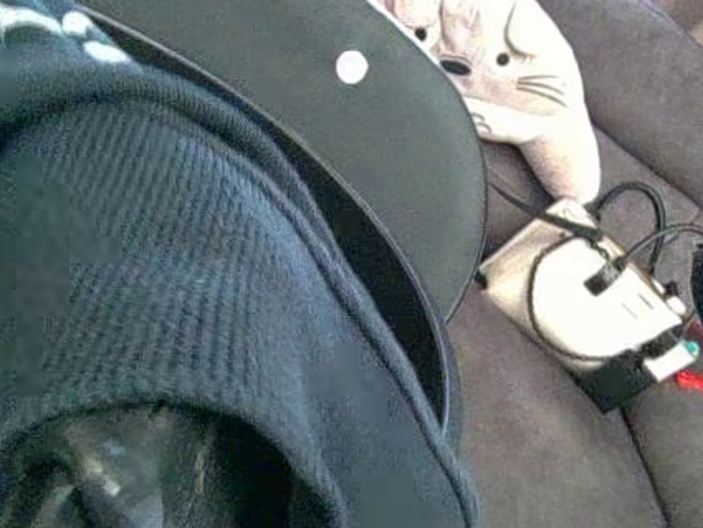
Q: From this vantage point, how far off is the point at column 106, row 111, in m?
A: about 0.081 metres
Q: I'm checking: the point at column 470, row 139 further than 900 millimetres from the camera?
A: no
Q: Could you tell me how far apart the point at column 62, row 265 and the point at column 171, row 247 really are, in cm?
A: about 1.0 centimetres
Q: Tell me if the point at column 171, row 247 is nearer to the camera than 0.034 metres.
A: no
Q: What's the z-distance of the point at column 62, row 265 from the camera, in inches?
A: about 2.7 inches
